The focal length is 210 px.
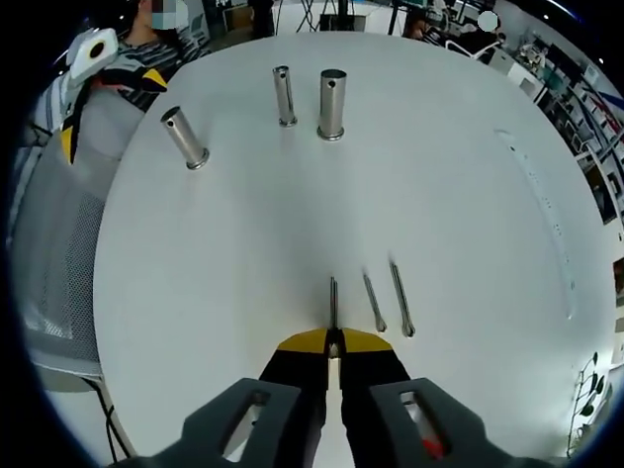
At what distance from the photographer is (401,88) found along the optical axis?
222 mm

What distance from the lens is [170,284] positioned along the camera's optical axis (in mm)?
137

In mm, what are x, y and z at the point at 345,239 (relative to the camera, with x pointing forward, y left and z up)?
(144, -23, -4)

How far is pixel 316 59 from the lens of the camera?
26.1 centimetres

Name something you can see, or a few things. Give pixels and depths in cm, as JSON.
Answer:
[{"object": "bench", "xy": [242, 252], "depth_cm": 14.4}]

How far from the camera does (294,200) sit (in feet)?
0.517

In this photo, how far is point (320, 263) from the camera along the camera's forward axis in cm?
13.9

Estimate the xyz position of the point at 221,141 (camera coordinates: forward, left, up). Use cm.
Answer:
(19.0, 9.6, 9.6)

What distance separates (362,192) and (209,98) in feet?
0.864

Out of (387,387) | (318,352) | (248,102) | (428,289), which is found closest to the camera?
(387,387)

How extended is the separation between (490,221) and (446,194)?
0.183 ft

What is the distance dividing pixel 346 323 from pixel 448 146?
0.667ft

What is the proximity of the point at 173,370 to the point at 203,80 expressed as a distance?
423 mm

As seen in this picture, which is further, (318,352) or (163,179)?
(163,179)

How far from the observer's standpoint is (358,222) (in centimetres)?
14.9

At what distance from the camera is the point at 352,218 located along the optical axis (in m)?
0.150

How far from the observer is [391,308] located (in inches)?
4.93

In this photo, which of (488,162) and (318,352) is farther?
(488,162)
